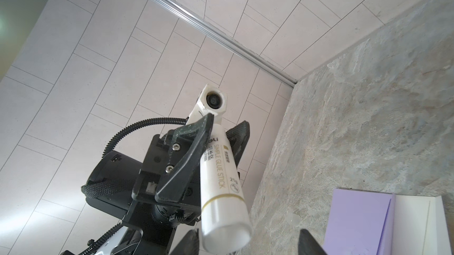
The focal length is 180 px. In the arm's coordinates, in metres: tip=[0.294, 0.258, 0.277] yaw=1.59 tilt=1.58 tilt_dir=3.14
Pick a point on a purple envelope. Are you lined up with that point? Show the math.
Purple envelope: at (357, 243)
Going straight down, the gripper lands at: (241, 240)
Gap right in the picture ≈ -0.069 m, ignoring height (the point only appears right of the landing spot because of the viewpoint)
Gap up in the picture ≈ 0.129 m
Picture right, in the arm's axes = (cos(yaw), sin(yaw)) = (cos(1.59), sin(1.59)) = (-0.019, 1.000)
Picture up, in the arm's axes = (-sin(yaw), cos(yaw)) = (-1.000, -0.019)
Move = gap right × picture right + gap up × picture up = -0.069 × (-0.019, 1.000) + 0.129 × (-1.000, -0.019) = (-0.128, -0.071) m
Goal = tip + move = (0.294, 0.258) + (-0.128, -0.071) = (0.166, 0.187) m
Length of the move = √((-0.128)² + (-0.071)²) = 0.146 m
Lined up (within 0.02 m)? 0.146 ≥ 0.02, so no
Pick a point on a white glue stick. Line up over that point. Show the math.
White glue stick: at (227, 230)
Going straight down, the gripper lands at: (241, 240)
Gap right in the picture ≈ 0.004 m
Gap up in the picture ≈ -0.001 m
Picture right, in the arm's axes = (cos(yaw), sin(yaw)) = (cos(1.59), sin(1.59)) = (-0.019, 1.000)
Picture up, in the arm's axes = (-sin(yaw), cos(yaw)) = (-1.000, -0.019)
Move = gap right × picture right + gap up × picture up = 0.004 × (-0.019, 1.000) + (-0.001) × (-1.000, -0.019) = (0.001, 0.004) m
Goal = tip + move = (0.294, 0.258) + (0.001, 0.004) = (0.295, 0.262) m
Length of the move = √(0.001² + 0.004²) = 0.004 m
Lined up before moving (within 0.02 m)? 0.004 < 0.02, so yes
